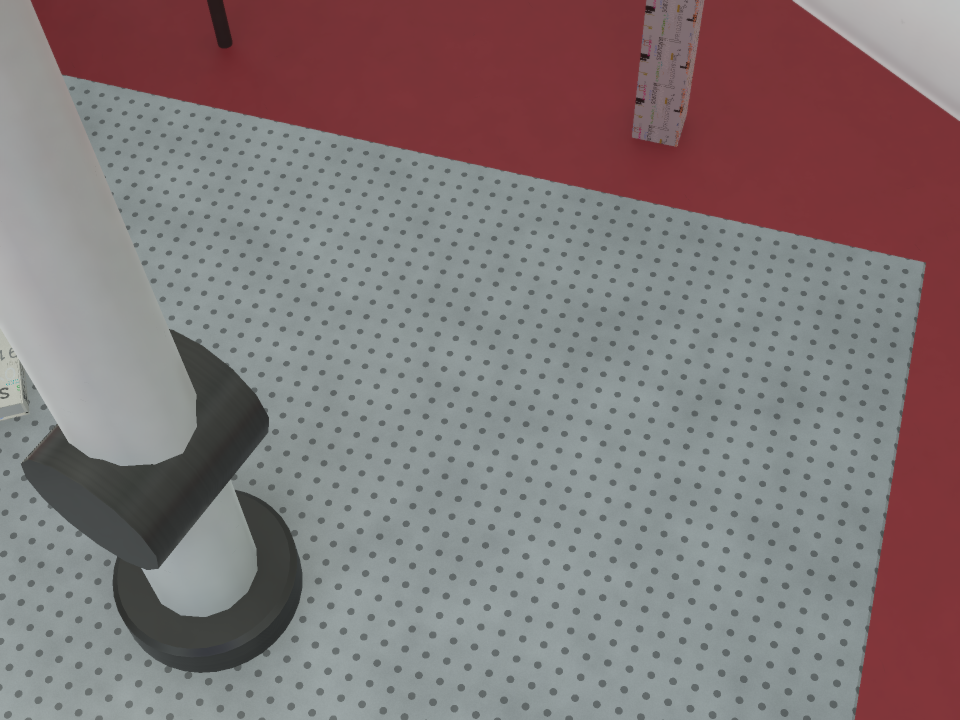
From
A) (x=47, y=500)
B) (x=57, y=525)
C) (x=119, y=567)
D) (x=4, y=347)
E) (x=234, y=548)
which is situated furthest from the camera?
(x=4, y=347)

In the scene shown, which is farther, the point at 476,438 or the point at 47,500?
the point at 476,438

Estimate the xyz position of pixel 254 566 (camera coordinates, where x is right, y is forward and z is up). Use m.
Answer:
(-0.143, 0.841, -0.131)

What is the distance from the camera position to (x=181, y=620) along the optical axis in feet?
2.73

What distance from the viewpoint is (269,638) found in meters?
0.84

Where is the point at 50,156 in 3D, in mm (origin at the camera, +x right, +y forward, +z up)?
(-165, 509, 78)

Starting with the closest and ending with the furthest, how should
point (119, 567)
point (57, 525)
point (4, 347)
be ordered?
1. point (119, 567)
2. point (57, 525)
3. point (4, 347)

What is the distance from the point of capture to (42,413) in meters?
0.96

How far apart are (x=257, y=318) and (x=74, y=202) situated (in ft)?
1.54

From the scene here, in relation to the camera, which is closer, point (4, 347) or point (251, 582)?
point (251, 582)

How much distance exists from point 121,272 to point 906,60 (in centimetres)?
42.5

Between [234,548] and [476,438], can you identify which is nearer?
[234,548]

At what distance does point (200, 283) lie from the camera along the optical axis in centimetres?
102.0

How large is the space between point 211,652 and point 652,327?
15.57 inches

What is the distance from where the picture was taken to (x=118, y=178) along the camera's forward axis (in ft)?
3.55

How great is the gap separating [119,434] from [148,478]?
0.04 m

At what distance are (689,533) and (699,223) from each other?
27.0cm

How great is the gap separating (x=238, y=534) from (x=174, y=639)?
8.7 centimetres

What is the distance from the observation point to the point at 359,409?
0.95 meters

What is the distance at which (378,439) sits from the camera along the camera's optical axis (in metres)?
0.94

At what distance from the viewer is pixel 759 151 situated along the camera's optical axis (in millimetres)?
2311

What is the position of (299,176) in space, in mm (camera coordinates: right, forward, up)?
(-146, 1078, 149)

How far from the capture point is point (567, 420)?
3.102ft
